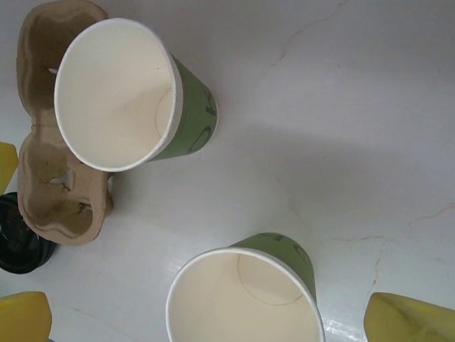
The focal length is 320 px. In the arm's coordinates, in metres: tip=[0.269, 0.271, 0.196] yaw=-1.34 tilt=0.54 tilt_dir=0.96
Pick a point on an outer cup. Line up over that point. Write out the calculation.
Outer cup: pixel (117, 125)
Going straight down, the gripper lands at: (261, 250)
Offset right in the picture ≈ -0.124 m
Offset up in the picture ≈ 0.075 m
Picture right, in the arm's axes = (cos(yaw), sin(yaw)) = (cos(-1.34), sin(-1.34)) = (0.229, -0.973)
Picture up, in the arm's axes = (-sin(yaw), cos(yaw)) = (0.973, 0.229)
Move = offset right * picture right + offset up * picture up = -0.124 * (0.229, -0.973) + 0.075 * (0.973, 0.229) = (0.045, 0.138) m
Target = tip + move = (0.269, 0.271) + (0.045, 0.138) = (0.314, 0.409) m
Length of the move = sqrt(0.045^2 + 0.138^2) = 0.145 m
Lined up before the move (within 0.02 m)? 0.145 >= 0.02, so no
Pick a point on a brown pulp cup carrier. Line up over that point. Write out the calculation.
Brown pulp cup carrier: pixel (64, 199)
Going straight down, the gripper lands at: (261, 250)
Offset right in the picture ≈ -0.233 m
Offset up in the picture ≈ 0.011 m
Picture right, in the arm's axes = (cos(yaw), sin(yaw)) = (cos(-1.34), sin(-1.34)) = (0.229, -0.973)
Picture up, in the arm's axes = (-sin(yaw), cos(yaw)) = (0.973, 0.229)
Move = offset right * picture right + offset up * picture up = -0.233 * (0.229, -0.973) + 0.011 * (0.973, 0.229) = (-0.043, 0.229) m
Target = tip + move = (0.269, 0.271) + (-0.043, 0.229) = (0.226, 0.500) m
Length of the move = sqrt((-0.043)^2 + 0.229^2) = 0.233 m
Lined up before the move (within 0.02 m)? 0.233 >= 0.02, so no
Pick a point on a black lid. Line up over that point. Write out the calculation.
Black lid: pixel (15, 249)
Going straight down, the gripper lands at: (261, 250)
Offset right in the picture ≈ -0.298 m
Offset up in the picture ≈ -0.048 m
Picture right, in the arm's axes = (cos(yaw), sin(yaw)) = (cos(-1.34), sin(-1.34)) = (0.229, -0.973)
Picture up, in the arm's axes = (-sin(yaw), cos(yaw)) = (0.973, 0.229)
Move = offset right * picture right + offset up * picture up = -0.298 * (0.229, -0.973) + (-0.048) * (0.973, 0.229) = (-0.115, 0.279) m
Target = tip + move = (0.269, 0.271) + (-0.115, 0.279) = (0.154, 0.550) m
Length of the move = sqrt((-0.115)^2 + 0.279^2) = 0.302 m
Lined up before the move (within 0.02 m)? 0.302 >= 0.02, so no
